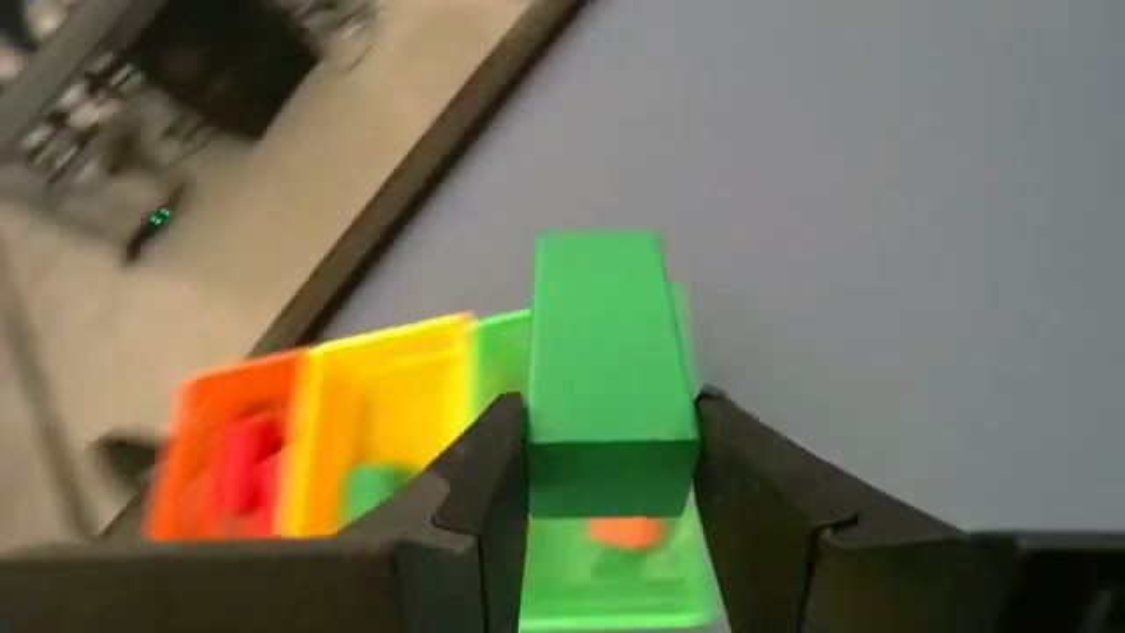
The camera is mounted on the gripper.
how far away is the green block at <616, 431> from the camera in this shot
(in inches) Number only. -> 3.7
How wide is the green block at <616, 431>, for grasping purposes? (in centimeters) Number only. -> 2.9
